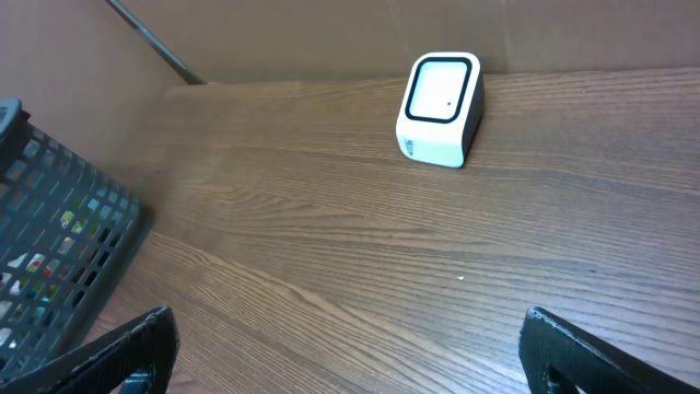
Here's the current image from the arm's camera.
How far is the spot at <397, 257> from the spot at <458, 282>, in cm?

roughly 7.9 cm

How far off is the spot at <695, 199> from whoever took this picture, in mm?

roughly 336 mm

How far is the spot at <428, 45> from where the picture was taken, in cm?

roughly 52.3 cm

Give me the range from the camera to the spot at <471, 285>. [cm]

roughly 38.4 cm

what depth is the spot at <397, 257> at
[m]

roughly 0.438 m

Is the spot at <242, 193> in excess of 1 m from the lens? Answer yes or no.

no

